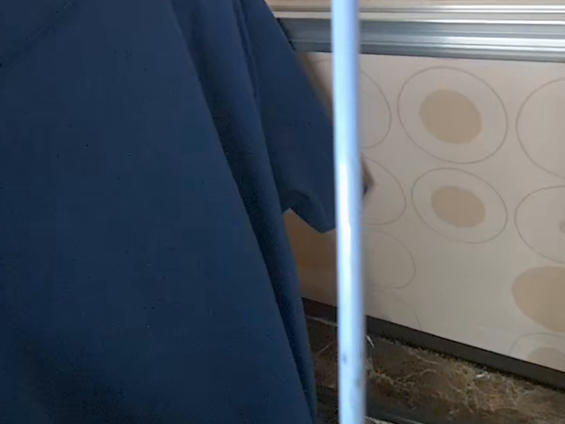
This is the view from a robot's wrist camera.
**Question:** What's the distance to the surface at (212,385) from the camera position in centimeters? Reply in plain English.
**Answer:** Measured from the camera, the surface at (212,385) is 39.3 cm away.

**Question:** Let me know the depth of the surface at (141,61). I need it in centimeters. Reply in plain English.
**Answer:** The range from the camera to the surface at (141,61) is 31.2 cm.

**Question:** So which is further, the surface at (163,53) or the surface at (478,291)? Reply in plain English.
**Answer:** Looking at the surface at (163,53) and the surface at (478,291), the one further back is the surface at (478,291).

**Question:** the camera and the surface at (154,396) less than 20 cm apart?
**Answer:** No

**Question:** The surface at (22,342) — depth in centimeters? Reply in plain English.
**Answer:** The surface at (22,342) sits 26.9 cm from the camera.

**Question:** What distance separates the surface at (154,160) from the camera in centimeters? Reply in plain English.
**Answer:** The distance between the lens and the surface at (154,160) is 32.4 cm.

